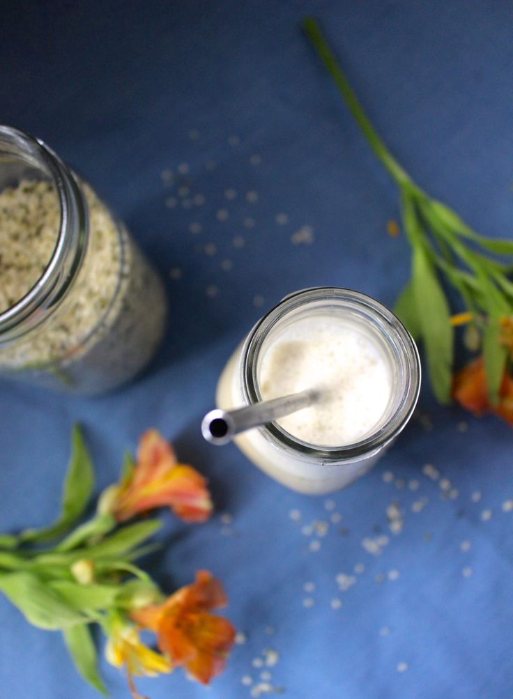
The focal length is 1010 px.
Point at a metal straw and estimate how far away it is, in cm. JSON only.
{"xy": [251, 415], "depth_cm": 36.5}
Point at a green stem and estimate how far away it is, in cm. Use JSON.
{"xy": [354, 103], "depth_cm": 55.3}
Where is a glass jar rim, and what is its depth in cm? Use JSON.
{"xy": [400, 342], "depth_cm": 42.2}
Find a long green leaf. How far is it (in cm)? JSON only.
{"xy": [433, 325], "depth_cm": 52.0}
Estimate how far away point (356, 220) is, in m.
0.561
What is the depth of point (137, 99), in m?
0.561
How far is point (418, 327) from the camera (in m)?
0.528
